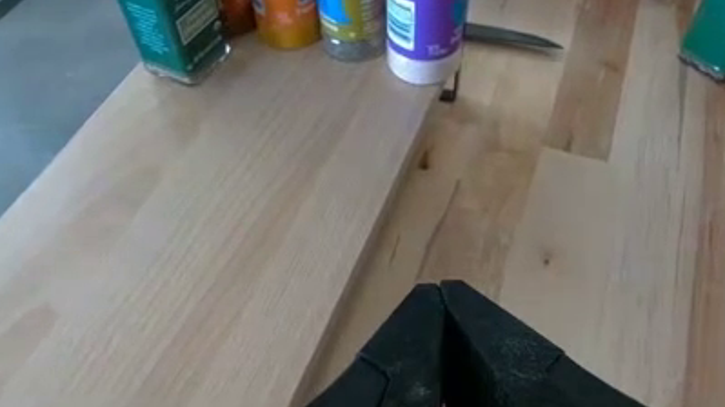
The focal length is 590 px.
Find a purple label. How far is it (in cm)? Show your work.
Pixel: (424, 11)
Opposite edges: (387, 18), (464, 18)
Apparent size = 464 - 387 = 77 px
Physical size ~ 4.4 cm
Depth = focal length * physical size / apparent size = 590 * 4.4 / 77 = 33.7 cm
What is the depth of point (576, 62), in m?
0.444
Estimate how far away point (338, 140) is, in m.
0.345
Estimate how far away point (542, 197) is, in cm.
37.1
